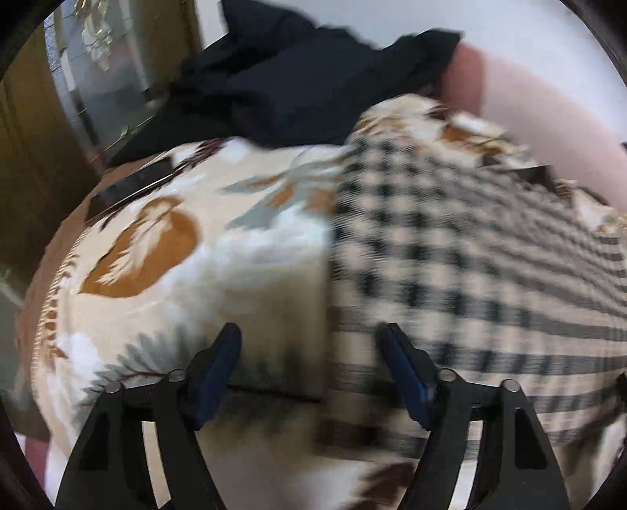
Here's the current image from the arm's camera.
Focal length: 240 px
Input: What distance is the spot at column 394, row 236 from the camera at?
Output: 5.7 inches
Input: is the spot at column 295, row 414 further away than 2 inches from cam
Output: yep
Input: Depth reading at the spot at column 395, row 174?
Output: 7.5 inches
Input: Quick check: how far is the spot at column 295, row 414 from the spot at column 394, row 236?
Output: 4.8 inches
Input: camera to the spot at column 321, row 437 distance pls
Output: 4.1 inches
